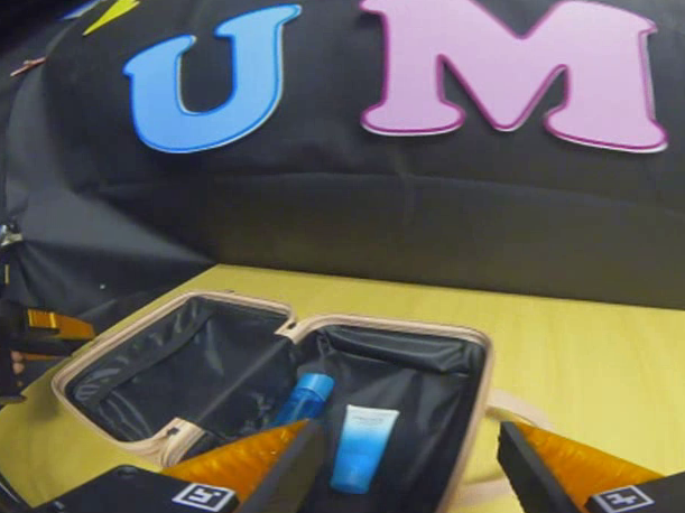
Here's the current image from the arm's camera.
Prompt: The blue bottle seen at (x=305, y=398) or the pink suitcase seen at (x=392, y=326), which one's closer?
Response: the blue bottle

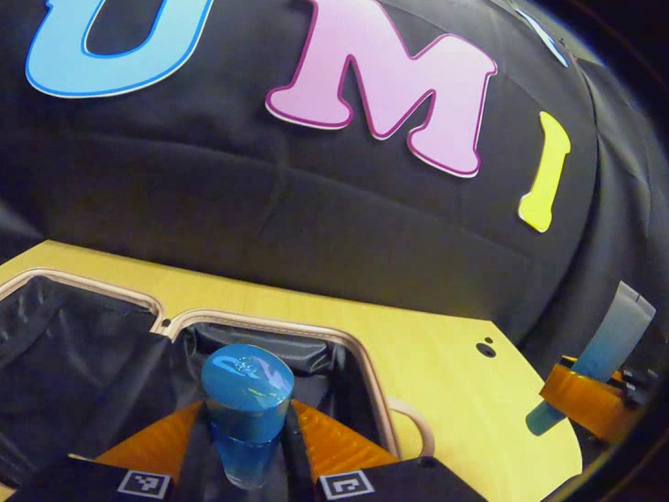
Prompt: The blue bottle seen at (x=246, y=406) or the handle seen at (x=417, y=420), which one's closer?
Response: the blue bottle

